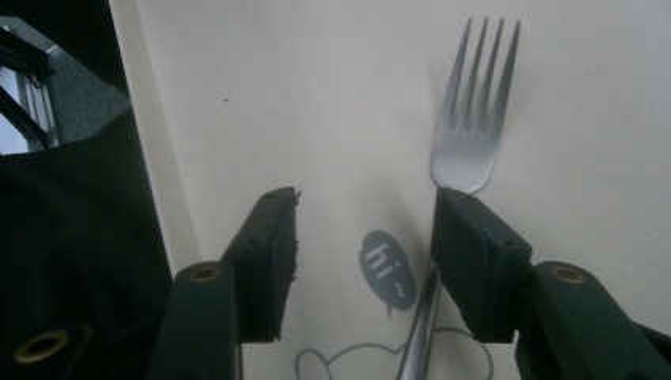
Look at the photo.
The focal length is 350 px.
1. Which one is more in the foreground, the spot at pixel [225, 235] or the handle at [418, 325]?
I'd say the handle at [418, 325].
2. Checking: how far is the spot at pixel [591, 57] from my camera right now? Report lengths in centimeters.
13.5 centimeters.
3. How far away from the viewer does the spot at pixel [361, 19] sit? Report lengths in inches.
About 6.4 inches from the camera.
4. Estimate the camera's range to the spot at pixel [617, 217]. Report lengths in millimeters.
The camera is 121 millimeters from the spot at pixel [617, 217].
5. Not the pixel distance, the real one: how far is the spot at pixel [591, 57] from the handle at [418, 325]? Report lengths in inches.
It's about 4.9 inches.
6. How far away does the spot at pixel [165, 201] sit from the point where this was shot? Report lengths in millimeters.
That's 160 millimeters.
